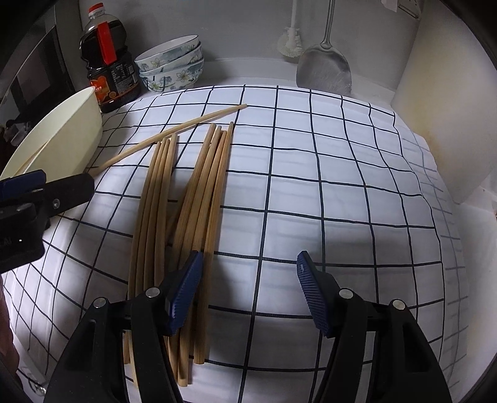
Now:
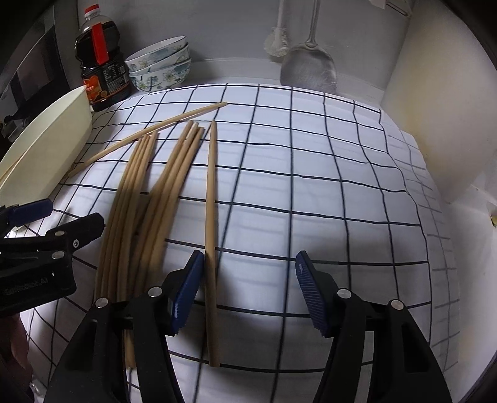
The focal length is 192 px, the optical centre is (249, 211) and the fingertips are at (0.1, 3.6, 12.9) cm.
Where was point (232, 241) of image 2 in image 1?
[271, 249]
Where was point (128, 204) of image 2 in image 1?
[156, 212]
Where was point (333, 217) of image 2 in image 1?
[360, 222]
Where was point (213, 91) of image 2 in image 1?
[231, 92]
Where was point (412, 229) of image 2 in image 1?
[428, 231]
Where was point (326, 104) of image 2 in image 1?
[344, 108]
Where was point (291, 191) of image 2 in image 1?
[320, 197]
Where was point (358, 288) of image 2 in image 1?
[383, 289]
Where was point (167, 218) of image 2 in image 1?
[201, 227]
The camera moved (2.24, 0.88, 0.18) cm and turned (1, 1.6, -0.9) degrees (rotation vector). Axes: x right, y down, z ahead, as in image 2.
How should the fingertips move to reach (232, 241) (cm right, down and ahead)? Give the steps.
Same point in image 1: (271, 249)
Lens distortion: small
Without the rotation = (271, 249) rotated by (-1, -1.6, 0.9) degrees = (265, 253)
Disparity in x = 265 − 232 = 33 px
Pixels from centre = 265 − 249 = 16 px
Depth = (focal length × move right − pixels from centre × move ahead) ÷ disparity = (192 × 2.24 − 16 × 0.18) ÷ 33 = (430.08 − 2.88) ÷ 33 = 427.2 ÷ 33 = 12.9 cm
Right of the camera = (x − centre x) × depth ÷ focal length = (232 − 249) × 12.9 ÷ 192 = -1.1 cm
Down from the camera = (y − centre y) × depth ÷ focal length = (241 − 211) × 12.9 ÷ 192 = 2.0 cm
From the fingertips = (right, down, depth) − fingertips = (-1.1, 2.0, 12.9) − (0.1, 3.6, 12.9) = (-1.2, -1.6, 0.0) cm
Between the fingers? maybe
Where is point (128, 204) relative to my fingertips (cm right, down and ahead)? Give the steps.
Same point in image 1: (156, 212)
Lens distortion: too large to triangulate
Estimated depth ≈ 13.7 cm
Right of the camera ≈ -10.2 cm
Down from the camera ≈ -0.6 cm
From the fingertips = (right, down, depth) − fingertips = (-10.2, -0.6, 13.7) − (0.1, 3.6, 12.9) = (-10.3, -4.2, 0.8) cm
Between the fingers? no
